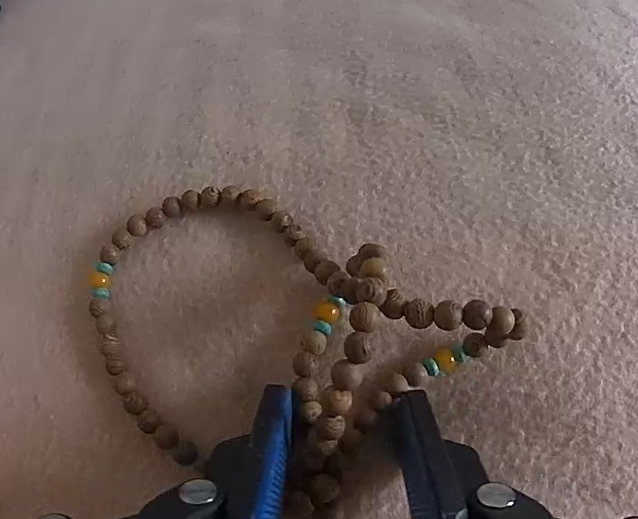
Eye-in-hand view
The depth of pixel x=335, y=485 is 10.9 centimeters.
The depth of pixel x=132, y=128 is 18.1 centimeters.
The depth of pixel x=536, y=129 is 16.4 centimeters.
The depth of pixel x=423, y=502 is 8.1 centimeters.
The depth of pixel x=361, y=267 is 13.1 centimeters.
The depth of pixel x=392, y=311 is 12.6 centimeters.
